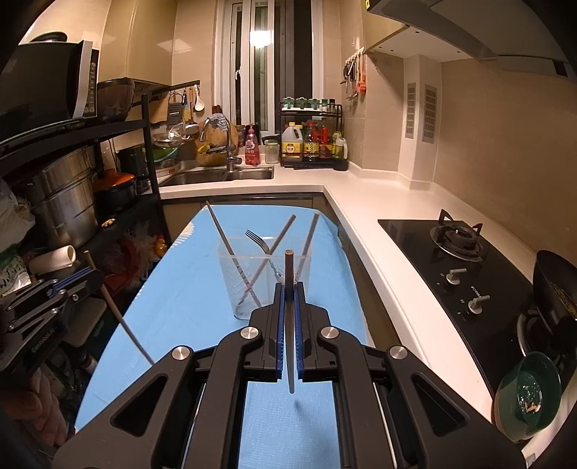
[request] is the white counter at [390, 245] further away than 70 centimeters from cam
Yes or no?
[reply] No.
[request] Any fork in view? Yes or no?
[reply] Yes.
[request] Tell me if the spot at [376, 319] is nearer to the camera than 60 centimeters. Yes or no?
[reply] Yes.
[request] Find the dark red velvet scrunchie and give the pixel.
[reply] I can't tell, because I don't see any dark red velvet scrunchie.
[request] camera to the gas stove at [454, 238] distance pls
[reply] Approximately 50.0 centimeters.
